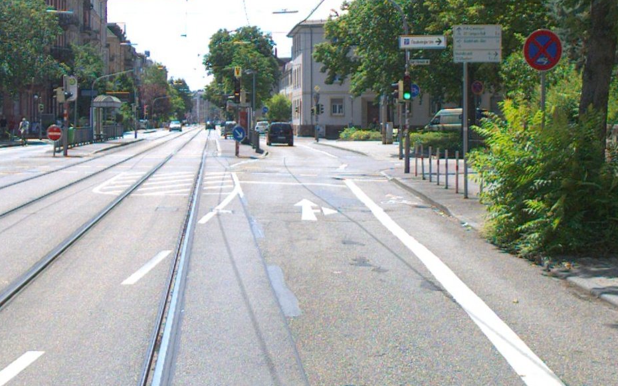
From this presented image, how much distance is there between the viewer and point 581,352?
764 centimetres

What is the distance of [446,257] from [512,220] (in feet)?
6.38

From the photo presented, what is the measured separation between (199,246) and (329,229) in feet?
10.7

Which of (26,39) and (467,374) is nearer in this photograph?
(467,374)

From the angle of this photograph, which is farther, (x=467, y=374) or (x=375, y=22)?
(x=375, y=22)

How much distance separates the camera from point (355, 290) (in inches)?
394

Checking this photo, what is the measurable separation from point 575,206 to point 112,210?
8.17m

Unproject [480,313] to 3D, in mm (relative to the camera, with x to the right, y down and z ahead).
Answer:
(1444, 966, 9158)

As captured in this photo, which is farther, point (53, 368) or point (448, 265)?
point (448, 265)

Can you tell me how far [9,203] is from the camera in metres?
20.0

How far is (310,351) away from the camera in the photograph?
24.3 ft

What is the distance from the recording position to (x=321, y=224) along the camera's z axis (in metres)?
17.0

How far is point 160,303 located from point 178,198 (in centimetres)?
1180

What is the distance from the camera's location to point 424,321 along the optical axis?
337 inches

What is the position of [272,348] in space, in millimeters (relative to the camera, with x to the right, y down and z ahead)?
(-257, 1016, 7466)

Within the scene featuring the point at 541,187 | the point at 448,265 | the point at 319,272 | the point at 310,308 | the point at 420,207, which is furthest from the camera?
the point at 420,207

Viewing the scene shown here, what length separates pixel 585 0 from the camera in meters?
14.6

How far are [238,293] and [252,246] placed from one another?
12.6 ft

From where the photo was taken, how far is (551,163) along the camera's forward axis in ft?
46.7

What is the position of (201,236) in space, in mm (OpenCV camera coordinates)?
(-1428, 544, 14357)

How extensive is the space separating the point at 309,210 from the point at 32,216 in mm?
5072

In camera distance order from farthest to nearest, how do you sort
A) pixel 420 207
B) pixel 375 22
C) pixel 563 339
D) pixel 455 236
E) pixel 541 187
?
pixel 375 22, pixel 420 207, pixel 455 236, pixel 541 187, pixel 563 339

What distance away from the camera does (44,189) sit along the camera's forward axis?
24047 millimetres
